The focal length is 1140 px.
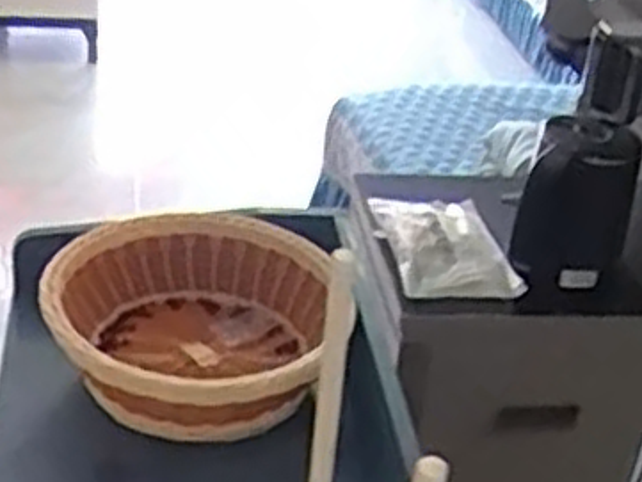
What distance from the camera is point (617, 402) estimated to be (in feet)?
4.299

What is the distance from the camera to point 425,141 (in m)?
2.601

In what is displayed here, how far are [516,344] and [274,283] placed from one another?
362 mm

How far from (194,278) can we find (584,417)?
0.541 metres

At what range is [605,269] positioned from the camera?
1.228 metres

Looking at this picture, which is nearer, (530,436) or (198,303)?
(198,303)

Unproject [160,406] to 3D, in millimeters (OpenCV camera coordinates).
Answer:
(-121, 126, 863)

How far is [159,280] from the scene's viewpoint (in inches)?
39.55

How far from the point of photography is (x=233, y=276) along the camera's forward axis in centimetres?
101.1

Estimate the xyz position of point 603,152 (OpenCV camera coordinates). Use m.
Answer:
(0.301, -0.094, 1.206)

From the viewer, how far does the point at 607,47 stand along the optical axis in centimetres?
119.6

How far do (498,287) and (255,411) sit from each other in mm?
456

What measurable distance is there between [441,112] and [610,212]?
4.950 ft

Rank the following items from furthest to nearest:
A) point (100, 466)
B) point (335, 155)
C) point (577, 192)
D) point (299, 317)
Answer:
point (335, 155) → point (577, 192) → point (299, 317) → point (100, 466)

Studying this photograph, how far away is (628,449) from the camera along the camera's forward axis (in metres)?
1.338

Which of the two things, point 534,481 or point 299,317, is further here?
point 534,481

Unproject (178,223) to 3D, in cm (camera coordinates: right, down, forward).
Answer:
(-12.7, -1.6, 101.5)

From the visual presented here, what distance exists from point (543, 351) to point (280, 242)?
40.8 cm

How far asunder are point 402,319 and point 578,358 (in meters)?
0.218

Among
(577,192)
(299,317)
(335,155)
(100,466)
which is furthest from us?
(335,155)

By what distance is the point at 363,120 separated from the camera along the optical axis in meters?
2.643

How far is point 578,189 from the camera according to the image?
3.984 ft
